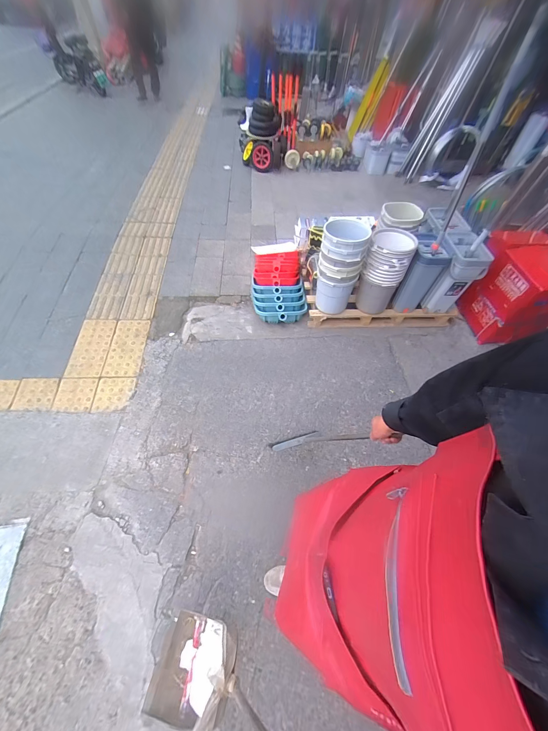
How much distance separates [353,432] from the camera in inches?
55.27

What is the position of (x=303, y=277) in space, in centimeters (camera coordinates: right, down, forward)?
(20.7, -62.4, 190.2)

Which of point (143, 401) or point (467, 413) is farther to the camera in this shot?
point (143, 401)

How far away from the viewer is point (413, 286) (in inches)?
61.25

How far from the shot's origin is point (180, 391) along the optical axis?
1527 millimetres

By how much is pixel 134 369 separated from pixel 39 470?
0.654m

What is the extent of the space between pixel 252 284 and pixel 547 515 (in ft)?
6.048

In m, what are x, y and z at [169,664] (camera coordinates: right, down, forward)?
(-0.301, 0.862, 0.770)

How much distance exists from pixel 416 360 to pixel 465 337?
0.403m

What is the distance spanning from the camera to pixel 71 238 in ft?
6.888

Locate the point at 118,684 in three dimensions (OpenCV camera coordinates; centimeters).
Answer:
(-52.0, 106.9, 89.5)

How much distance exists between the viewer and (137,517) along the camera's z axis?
118.8cm

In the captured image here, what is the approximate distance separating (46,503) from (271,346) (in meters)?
1.342

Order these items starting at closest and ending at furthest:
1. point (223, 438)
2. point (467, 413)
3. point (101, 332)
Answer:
point (467, 413) < point (223, 438) < point (101, 332)

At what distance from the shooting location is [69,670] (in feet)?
2.980

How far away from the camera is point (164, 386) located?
155.5cm

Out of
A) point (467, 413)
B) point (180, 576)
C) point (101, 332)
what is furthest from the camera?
point (101, 332)

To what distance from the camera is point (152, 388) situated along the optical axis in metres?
1.554

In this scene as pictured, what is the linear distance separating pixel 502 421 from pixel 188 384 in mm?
1515

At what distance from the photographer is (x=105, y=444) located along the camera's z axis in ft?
4.508

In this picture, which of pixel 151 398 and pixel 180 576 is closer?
pixel 180 576

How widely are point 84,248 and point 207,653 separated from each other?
2518mm
